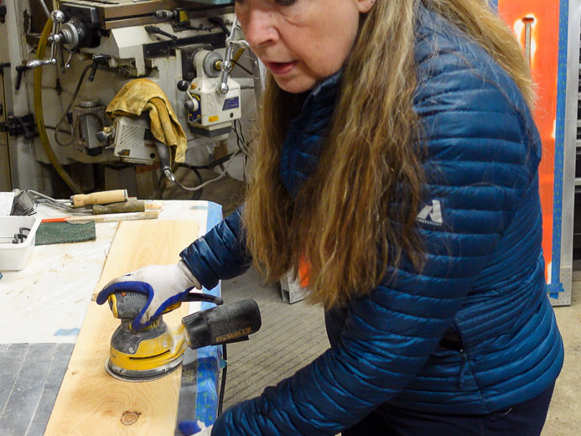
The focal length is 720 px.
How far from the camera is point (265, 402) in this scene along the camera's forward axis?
2.96ft

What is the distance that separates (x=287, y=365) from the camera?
239 cm

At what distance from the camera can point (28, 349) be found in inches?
46.0

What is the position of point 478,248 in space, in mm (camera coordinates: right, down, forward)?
(209, 34, 803)

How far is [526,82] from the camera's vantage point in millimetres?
922

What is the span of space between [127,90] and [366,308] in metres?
1.81

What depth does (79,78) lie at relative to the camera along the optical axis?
8.74 feet

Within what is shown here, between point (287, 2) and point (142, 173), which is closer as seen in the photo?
point (287, 2)

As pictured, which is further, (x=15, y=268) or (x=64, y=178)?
(x=64, y=178)

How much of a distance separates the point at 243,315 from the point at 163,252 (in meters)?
0.38

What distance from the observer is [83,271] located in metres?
1.43

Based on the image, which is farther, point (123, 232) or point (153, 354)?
point (123, 232)

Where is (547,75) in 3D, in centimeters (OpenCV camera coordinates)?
(94, -52, 265)

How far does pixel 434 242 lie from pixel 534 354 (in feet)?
0.96

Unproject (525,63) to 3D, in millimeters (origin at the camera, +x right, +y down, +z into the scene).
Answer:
(306, -202, 943)

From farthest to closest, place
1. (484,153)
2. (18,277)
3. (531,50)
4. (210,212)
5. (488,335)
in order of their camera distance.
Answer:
(531,50), (210,212), (18,277), (488,335), (484,153)

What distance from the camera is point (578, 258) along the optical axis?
3.16m

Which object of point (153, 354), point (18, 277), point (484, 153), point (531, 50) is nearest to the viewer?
point (484, 153)

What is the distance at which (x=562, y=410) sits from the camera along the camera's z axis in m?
2.21

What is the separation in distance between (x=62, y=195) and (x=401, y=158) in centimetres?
266

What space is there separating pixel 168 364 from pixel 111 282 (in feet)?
0.52

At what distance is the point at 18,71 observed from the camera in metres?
2.76

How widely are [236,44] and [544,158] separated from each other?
118 centimetres
